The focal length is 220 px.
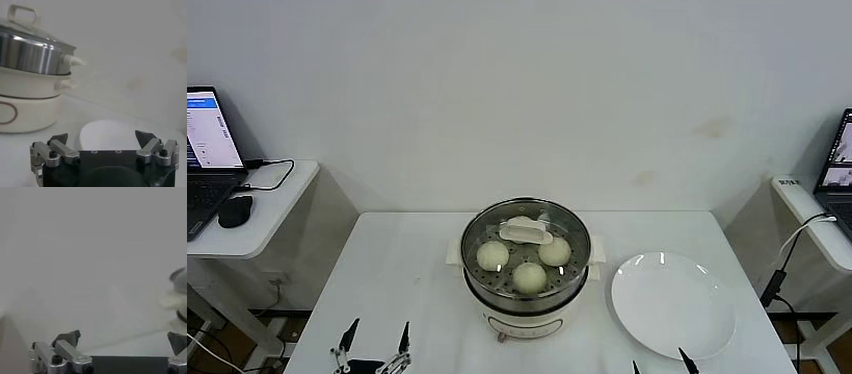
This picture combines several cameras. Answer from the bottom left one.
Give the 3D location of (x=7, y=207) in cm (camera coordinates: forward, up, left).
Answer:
(71.6, 22.4, 26.3)

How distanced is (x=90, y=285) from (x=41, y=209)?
280 millimetres

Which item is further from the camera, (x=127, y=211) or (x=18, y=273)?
(x=18, y=273)

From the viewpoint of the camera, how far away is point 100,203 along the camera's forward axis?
2.246ft

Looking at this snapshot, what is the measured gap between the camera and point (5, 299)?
756mm

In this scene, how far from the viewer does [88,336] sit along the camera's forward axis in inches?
29.34

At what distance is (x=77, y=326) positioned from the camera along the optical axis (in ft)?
2.441

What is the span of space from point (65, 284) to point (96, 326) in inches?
6.61

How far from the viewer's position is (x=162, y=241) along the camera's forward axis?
67.9 cm

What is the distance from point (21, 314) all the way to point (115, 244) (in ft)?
1.250

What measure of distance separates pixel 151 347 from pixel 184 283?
32.5 centimetres

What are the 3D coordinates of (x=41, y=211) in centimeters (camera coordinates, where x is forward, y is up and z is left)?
(70.6, 21.3, 15.9)

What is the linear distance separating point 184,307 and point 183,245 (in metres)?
0.379

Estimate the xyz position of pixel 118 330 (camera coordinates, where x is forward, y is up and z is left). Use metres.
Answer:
(0.732, -0.163, -0.084)

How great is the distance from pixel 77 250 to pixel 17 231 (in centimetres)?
19.7

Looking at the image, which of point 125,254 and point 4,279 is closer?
point 125,254

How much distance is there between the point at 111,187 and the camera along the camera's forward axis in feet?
2.213

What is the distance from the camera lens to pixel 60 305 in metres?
0.741

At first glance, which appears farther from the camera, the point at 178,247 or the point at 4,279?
the point at 4,279

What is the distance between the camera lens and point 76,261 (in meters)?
0.716

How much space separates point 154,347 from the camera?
0.618m
